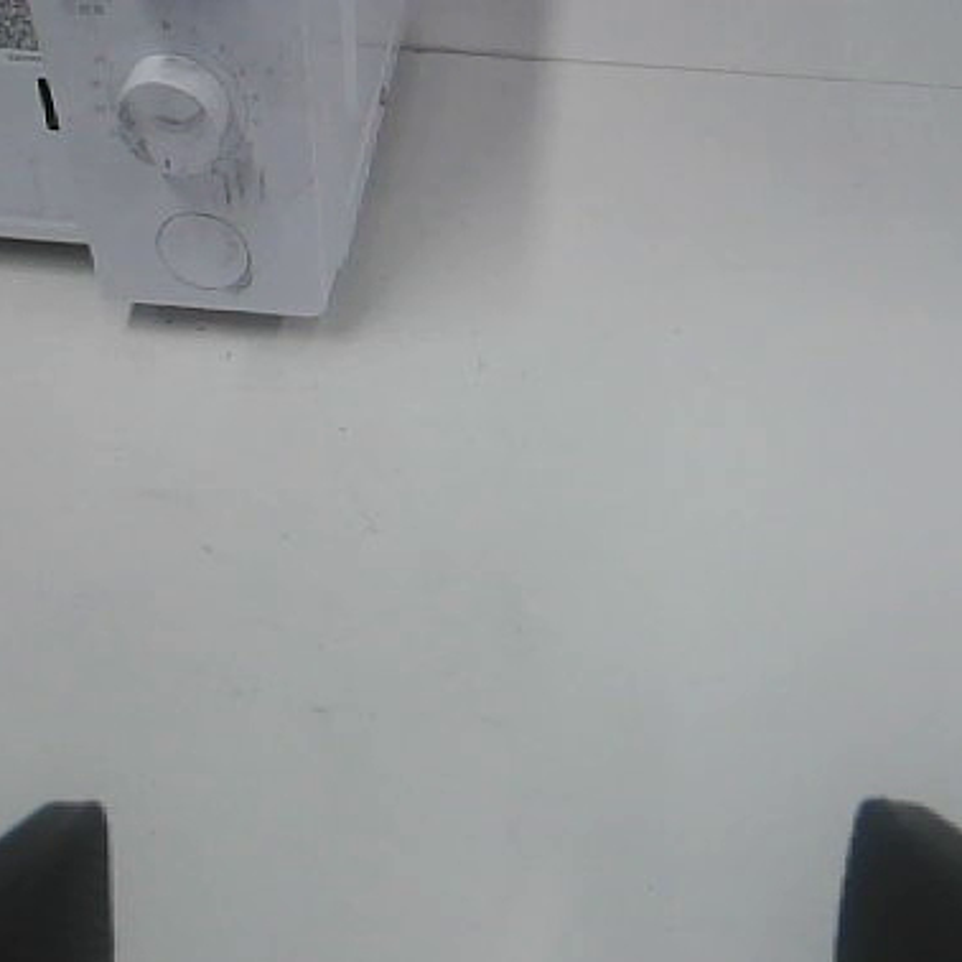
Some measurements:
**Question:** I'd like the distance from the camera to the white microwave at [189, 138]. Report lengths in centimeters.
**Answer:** The white microwave at [189, 138] sits about 44.1 cm away.

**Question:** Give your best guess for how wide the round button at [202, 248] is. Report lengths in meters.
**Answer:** 0.035 m

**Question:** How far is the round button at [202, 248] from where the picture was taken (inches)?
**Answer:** It's about 19.6 in away.

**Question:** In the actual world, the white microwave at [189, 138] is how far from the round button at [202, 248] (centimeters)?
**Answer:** I'd say 6.1 cm.

